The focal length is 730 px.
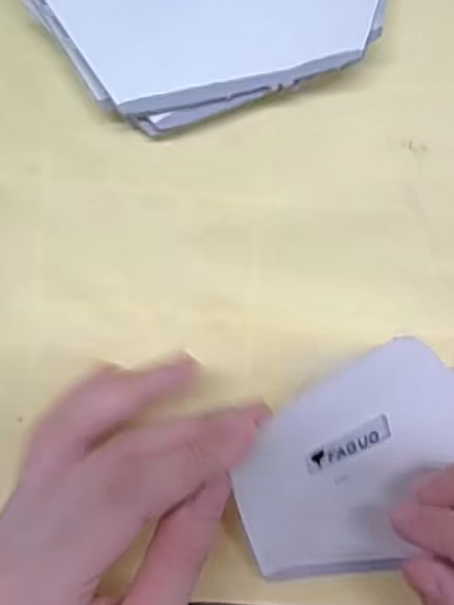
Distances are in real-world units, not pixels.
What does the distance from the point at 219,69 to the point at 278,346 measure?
110 mm

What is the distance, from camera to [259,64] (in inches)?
10.30

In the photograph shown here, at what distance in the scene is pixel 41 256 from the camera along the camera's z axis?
0.943 feet

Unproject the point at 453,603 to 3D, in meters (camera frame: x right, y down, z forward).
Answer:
(0.071, 0.093, 0.233)

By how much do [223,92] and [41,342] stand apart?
119mm

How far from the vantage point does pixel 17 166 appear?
289 mm

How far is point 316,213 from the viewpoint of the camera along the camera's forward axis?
281mm

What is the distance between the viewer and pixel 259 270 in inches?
11.19

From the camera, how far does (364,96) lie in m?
0.28

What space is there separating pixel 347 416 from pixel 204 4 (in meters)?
0.16

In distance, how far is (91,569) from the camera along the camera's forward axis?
0.22m

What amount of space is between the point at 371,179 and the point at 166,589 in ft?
0.53

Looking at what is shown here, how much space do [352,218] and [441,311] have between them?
0.167 feet

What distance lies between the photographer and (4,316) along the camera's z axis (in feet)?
0.95

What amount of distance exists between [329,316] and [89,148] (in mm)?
116

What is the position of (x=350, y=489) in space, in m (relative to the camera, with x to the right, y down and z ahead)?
(0.046, 0.068, 0.277)

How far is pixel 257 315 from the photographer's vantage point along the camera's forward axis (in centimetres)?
28.7

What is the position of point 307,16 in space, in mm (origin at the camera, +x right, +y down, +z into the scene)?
(30, -106, 257)
